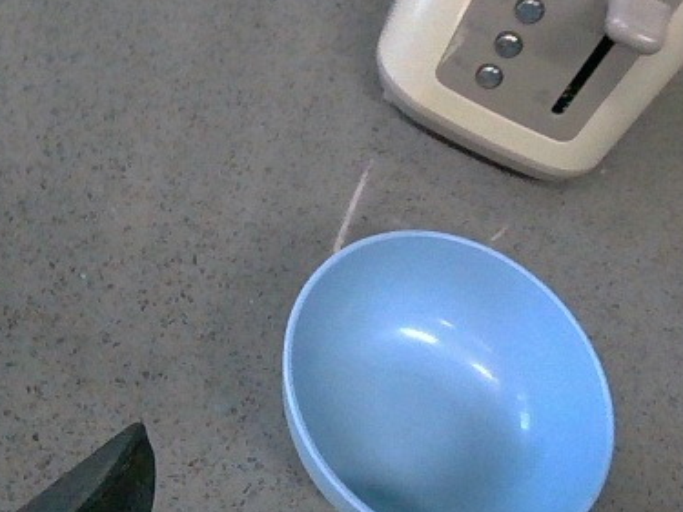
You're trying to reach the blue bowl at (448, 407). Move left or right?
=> Right.
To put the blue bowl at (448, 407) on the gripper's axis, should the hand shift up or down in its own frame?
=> Down.
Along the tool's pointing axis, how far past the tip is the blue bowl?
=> 7.4 inches.
